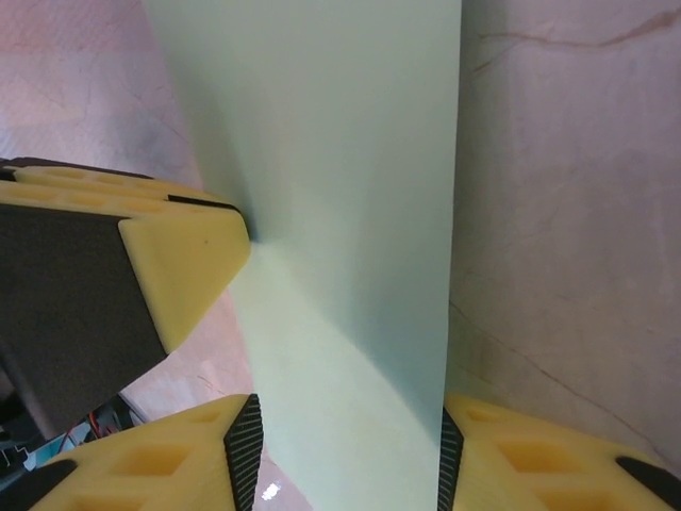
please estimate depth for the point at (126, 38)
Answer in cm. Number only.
14.1
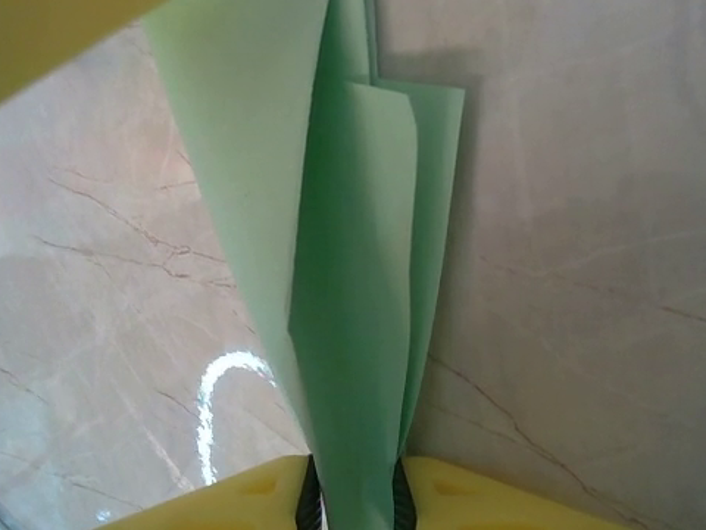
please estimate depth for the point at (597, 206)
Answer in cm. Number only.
6.4
